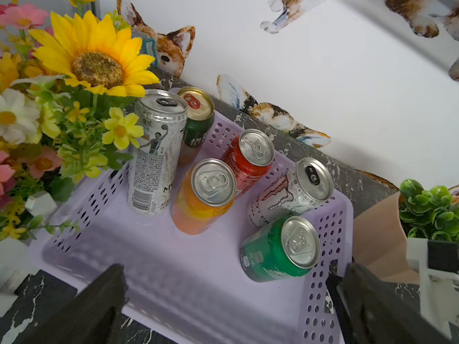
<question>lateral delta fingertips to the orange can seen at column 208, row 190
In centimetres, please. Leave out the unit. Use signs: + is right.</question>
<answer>-3.4</answer>
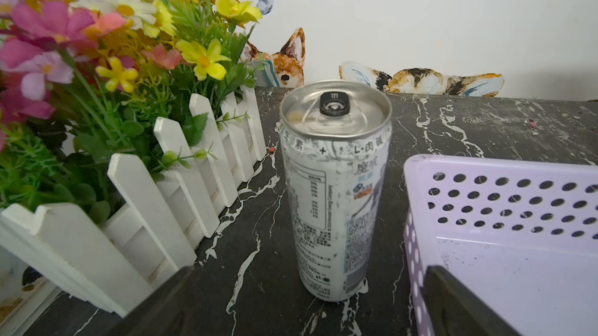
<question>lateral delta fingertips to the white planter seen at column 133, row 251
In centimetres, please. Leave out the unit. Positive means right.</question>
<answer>-12.1</answer>
